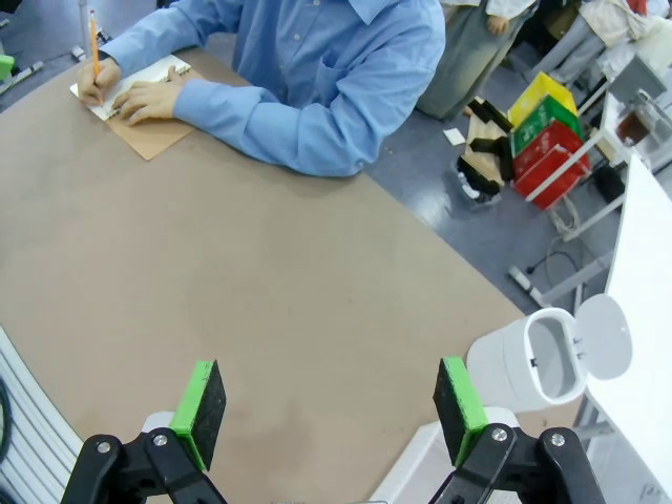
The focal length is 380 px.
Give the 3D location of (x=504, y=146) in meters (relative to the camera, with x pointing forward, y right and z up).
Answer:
(2.168, 1.061, 0.722)

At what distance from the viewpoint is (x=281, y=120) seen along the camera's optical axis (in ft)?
1.836

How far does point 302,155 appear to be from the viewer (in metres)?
0.567

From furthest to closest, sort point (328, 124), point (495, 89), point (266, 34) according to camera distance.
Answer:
point (495, 89), point (266, 34), point (328, 124)

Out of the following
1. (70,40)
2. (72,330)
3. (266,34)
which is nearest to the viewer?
(72,330)

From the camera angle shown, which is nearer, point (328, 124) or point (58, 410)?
point (58, 410)

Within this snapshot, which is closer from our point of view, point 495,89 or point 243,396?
point 243,396

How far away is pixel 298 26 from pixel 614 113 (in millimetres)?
1963

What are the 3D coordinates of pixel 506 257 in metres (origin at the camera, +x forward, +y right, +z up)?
(1.918, 0.919, 0.019)

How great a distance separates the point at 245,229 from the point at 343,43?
0.366 metres

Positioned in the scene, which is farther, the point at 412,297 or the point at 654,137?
the point at 654,137

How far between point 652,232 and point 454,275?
955mm

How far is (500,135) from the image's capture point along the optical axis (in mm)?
2363

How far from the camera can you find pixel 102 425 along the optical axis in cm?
37.4

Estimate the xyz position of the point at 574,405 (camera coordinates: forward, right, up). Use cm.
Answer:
(57.4, 44.3, -26.8)

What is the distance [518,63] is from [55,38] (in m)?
3.968

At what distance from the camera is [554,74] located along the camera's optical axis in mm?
2834

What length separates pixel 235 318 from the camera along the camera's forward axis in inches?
19.08

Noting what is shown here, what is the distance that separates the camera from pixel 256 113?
1.828 feet

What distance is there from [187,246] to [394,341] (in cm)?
32.2

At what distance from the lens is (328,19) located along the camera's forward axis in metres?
0.570

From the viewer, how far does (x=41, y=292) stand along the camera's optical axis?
412mm

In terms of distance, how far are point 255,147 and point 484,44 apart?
5.492 feet
